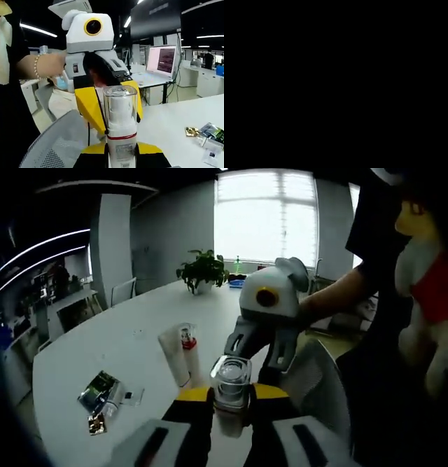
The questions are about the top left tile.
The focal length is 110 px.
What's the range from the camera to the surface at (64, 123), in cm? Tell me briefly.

From the viewpoint of this photo, the surface at (64, 123) is 23.2cm away.

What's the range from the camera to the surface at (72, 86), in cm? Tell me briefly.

From the viewpoint of this photo, the surface at (72, 86) is 11.9cm away.

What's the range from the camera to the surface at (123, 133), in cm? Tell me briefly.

From the viewpoint of this photo, the surface at (123, 133) is 8.5cm away.

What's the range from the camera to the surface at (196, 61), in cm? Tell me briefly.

From the viewpoint of this photo, the surface at (196, 61) is 332.0cm away.

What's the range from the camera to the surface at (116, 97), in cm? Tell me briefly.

From the viewpoint of this photo, the surface at (116, 97) is 8.4cm away.

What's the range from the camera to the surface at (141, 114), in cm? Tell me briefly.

From the viewpoint of this photo, the surface at (141, 114) is 10.1cm away.

